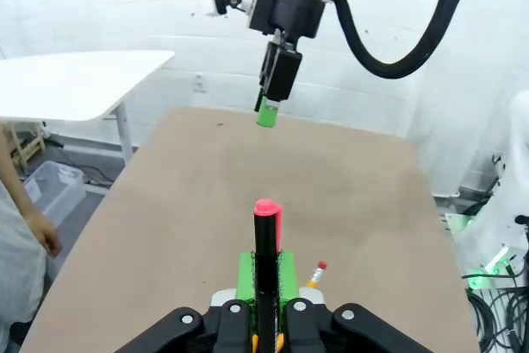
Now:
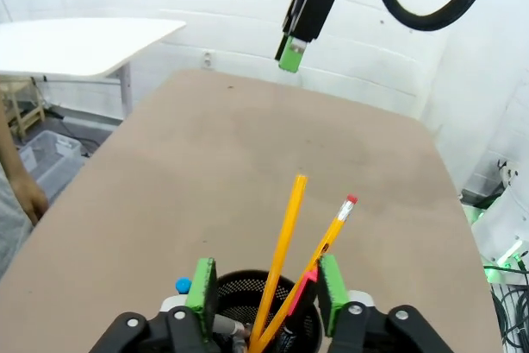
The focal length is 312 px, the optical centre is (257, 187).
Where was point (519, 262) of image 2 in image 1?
[507, 267]
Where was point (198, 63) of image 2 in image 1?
[191, 85]
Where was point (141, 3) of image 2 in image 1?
[130, 31]
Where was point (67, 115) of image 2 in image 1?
[67, 143]
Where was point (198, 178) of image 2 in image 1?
[195, 222]
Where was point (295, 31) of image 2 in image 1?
[267, 93]
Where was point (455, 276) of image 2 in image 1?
[432, 294]
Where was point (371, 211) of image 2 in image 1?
[353, 240]
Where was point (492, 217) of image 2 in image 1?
[477, 227]
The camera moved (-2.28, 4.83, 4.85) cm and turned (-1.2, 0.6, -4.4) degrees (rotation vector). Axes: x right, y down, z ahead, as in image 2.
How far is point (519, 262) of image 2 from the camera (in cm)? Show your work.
Match in image 1: (507, 267)
Lens distortion: too large to triangulate
Depth ≈ 48.6 cm
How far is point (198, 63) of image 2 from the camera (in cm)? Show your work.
Match in image 1: (191, 85)
Lens distortion: too large to triangulate
Depth ≈ 161.7 cm
